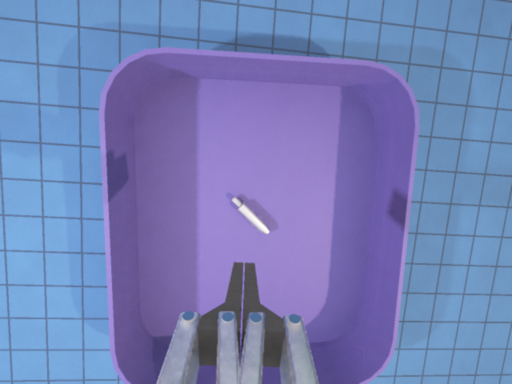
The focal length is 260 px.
Which direction, left or right, aligns the end effector with the bin at x=278, y=160? I'm going with right.
Is the gap between the fingertips and the spot at x=166, y=75 smaller than 11 inches? Yes.
how do i move the hand so it points straight at the spot at x=91, y=148, left/right and up/down Approximately 5.8 inches to the left and 1.6 inches up.
Closer to the jaws, the spot at x=504, y=68 or is it the plug at x=251, y=216? The plug at x=251, y=216 is the nearer one.
How far ahead of the fingertips, along the gripper's axis, is the bin at x=278, y=160? The bin at x=278, y=160: 5.6 inches.
fingertips to the spot at x=91, y=148, forward component along the gripper's axis only? About 5.3 inches.
